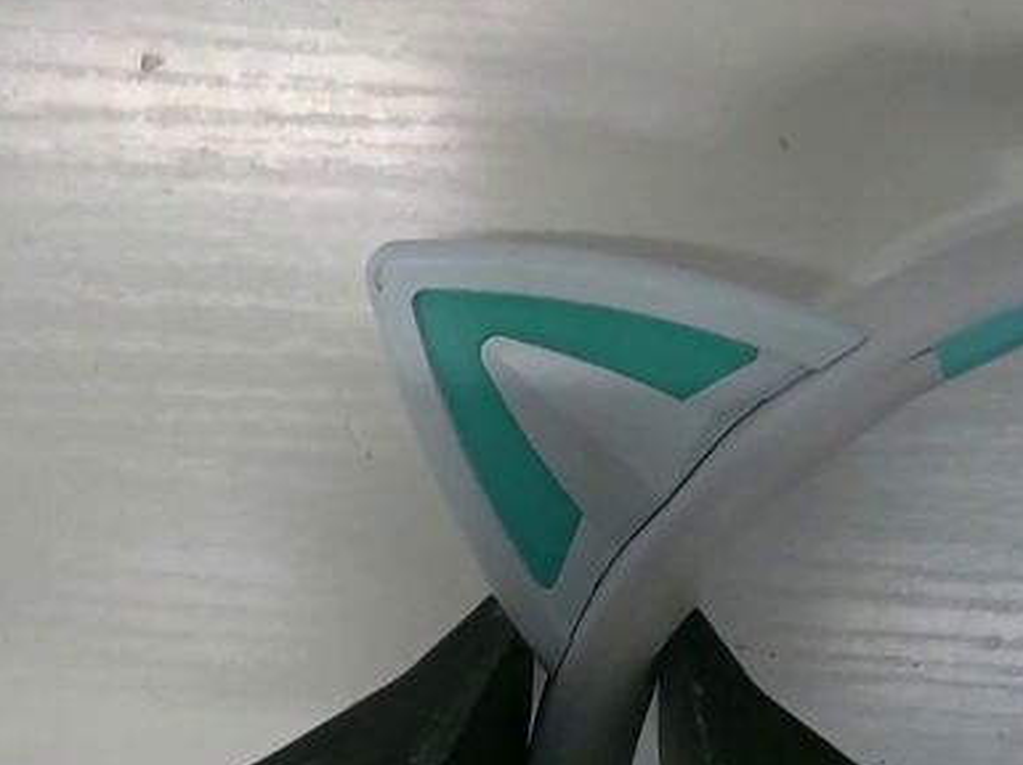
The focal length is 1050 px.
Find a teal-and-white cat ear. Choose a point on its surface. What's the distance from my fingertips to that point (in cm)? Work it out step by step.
Where the fingertips would meet: at (587, 620), depth ≈ 14.9 cm
Teal-and-white cat ear: at (572, 381), depth ≈ 12.9 cm
Forward = object depth - fingertip depth = 12.9 - 14.9 = -2.0 cm
Right of the fingertips ≈ -0.1 cm
Down from the fingertips ≈ -3.2 cm
Straight-line distance = √(forward² + right² + down²) = √((-2.0)² + (-0.1)² + (-3.2)²) = 3.8 cm
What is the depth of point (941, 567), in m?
0.150
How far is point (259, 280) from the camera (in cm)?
13.2
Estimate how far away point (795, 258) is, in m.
0.135
